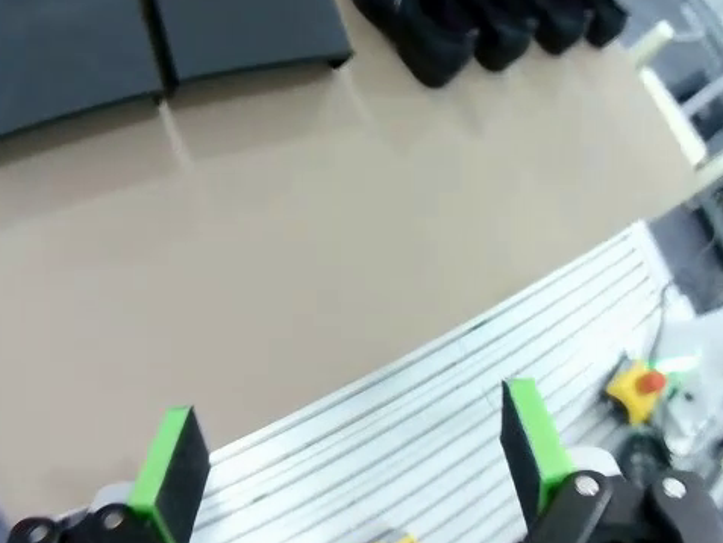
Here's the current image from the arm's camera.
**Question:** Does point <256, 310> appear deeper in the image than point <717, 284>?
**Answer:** No

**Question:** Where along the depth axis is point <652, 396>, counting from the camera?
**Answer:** About 0.788 m

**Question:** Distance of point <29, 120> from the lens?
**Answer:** About 0.441 m

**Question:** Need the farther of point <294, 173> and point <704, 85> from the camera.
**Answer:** Point <704, 85>

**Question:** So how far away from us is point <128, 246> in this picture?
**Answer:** About 0.508 m

